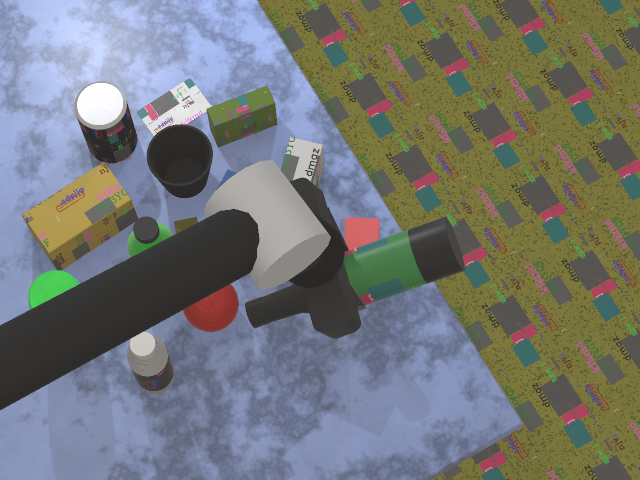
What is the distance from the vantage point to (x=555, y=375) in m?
3.079

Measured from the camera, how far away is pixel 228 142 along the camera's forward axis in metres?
2.209

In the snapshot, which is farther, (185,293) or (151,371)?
(151,371)

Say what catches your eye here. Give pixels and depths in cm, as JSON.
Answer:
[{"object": "card", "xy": [174, 107], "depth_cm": 223.1}]

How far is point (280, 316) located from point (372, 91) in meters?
1.554

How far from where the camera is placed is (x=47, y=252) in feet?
6.886

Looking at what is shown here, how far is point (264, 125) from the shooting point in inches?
86.84

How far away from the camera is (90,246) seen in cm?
215.2

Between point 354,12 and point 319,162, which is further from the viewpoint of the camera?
point 354,12

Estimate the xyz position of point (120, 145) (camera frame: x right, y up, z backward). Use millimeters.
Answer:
(-256, 121, -2157)

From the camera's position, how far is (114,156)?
85.84 inches

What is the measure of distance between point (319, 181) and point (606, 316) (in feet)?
3.562

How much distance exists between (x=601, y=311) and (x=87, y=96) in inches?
52.62

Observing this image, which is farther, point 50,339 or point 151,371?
point 151,371

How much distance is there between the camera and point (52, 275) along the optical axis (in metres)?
2.008

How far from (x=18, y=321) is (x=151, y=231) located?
63.5 cm

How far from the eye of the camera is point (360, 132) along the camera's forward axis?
3244 millimetres

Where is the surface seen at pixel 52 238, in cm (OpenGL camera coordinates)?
(-33.3, 0.2, -209.2)
